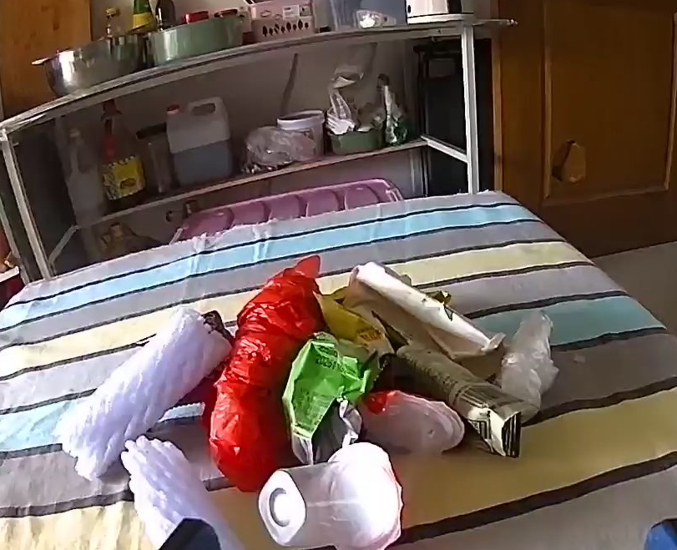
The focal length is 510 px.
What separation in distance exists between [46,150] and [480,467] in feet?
4.422

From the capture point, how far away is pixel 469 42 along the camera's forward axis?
1038 mm

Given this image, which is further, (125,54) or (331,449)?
(125,54)

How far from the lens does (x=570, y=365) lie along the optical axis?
0.886 feet

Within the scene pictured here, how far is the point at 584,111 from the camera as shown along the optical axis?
1.276 metres

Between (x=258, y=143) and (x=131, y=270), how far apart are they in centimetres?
87.4

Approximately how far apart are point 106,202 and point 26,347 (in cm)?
95.6

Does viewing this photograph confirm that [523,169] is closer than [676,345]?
No

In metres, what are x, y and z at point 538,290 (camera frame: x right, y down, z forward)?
(0.143, 0.009, 0.350)

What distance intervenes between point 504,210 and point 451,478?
356 mm

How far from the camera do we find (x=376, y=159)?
143.9cm

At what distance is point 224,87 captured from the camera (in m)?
1.364

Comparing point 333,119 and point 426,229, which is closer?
point 426,229

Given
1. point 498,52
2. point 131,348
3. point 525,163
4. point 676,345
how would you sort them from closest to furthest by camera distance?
point 676,345 < point 131,348 < point 498,52 < point 525,163

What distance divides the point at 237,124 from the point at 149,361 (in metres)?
1.258

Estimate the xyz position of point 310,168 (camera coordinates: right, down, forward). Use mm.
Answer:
(-80, -290, 1377)

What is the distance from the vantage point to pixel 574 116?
1.278 meters

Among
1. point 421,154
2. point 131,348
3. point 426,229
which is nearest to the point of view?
point 131,348

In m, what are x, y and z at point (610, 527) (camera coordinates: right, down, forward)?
(0.110, 0.101, 0.169)

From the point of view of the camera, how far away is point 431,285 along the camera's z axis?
378 millimetres

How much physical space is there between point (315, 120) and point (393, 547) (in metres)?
1.275

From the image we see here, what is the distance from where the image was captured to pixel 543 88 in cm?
123.0

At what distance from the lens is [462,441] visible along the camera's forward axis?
231 millimetres
